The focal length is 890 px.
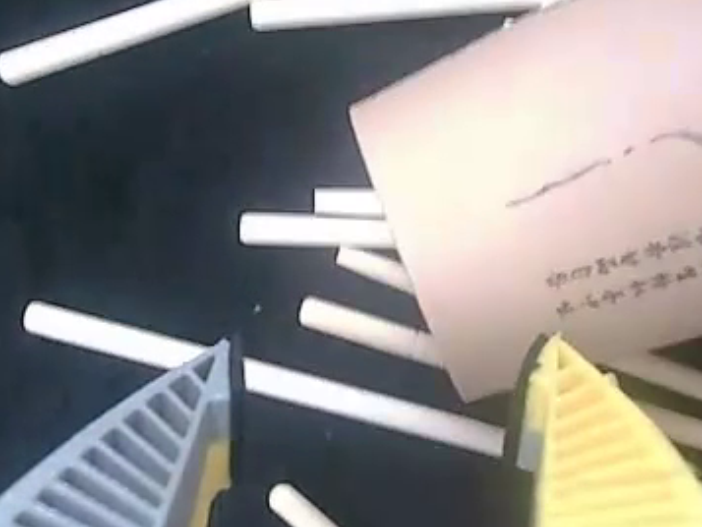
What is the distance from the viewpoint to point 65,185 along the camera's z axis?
18.6 centimetres

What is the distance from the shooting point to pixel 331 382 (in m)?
0.186

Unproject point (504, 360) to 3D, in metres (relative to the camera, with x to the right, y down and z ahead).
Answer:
(0.025, 0.016, 0.145)

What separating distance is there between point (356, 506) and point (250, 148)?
78 mm

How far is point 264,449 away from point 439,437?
36 mm

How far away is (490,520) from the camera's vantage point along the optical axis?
7.44 inches

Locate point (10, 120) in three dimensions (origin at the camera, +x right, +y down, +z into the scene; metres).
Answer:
(-0.071, -0.030, 0.185)

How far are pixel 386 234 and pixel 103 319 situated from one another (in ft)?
0.201

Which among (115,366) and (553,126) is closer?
(553,126)

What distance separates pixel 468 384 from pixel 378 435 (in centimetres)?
4.5

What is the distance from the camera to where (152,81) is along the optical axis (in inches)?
7.38

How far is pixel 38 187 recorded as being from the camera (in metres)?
0.185

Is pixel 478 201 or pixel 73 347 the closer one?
pixel 478 201

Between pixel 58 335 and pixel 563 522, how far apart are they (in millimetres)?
120

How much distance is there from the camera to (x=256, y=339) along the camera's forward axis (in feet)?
0.614

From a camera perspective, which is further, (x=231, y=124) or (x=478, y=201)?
(x=231, y=124)

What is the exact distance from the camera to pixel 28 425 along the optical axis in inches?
7.25

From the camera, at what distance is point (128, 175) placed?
18.6 centimetres

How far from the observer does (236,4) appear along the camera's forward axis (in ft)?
0.614

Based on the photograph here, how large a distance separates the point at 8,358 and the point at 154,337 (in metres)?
0.030

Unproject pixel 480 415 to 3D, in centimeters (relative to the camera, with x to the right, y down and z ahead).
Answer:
(2.7, 3.2, 19.0)
